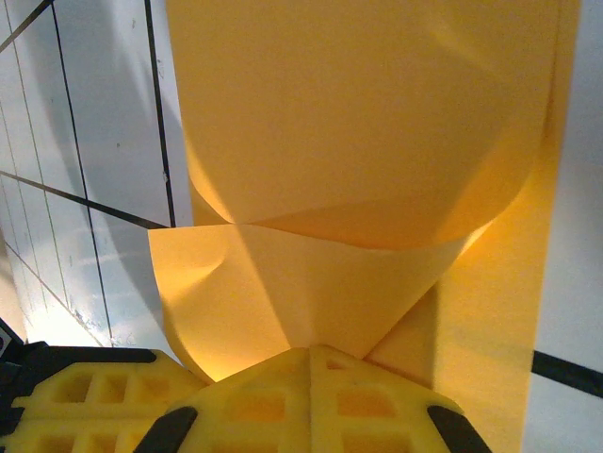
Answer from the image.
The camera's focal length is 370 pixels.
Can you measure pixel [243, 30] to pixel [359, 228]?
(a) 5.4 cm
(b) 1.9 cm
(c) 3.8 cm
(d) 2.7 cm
(a) 5.4 cm
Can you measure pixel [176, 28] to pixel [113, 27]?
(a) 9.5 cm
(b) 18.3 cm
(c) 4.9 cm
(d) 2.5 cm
(c) 4.9 cm
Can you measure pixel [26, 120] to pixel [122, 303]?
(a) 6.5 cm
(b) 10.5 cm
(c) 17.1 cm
(c) 17.1 cm
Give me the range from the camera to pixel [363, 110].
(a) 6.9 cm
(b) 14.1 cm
(a) 6.9 cm
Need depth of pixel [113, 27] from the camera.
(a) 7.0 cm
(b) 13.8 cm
(b) 13.8 cm
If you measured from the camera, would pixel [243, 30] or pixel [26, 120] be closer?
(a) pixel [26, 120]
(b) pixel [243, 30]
(b) pixel [243, 30]
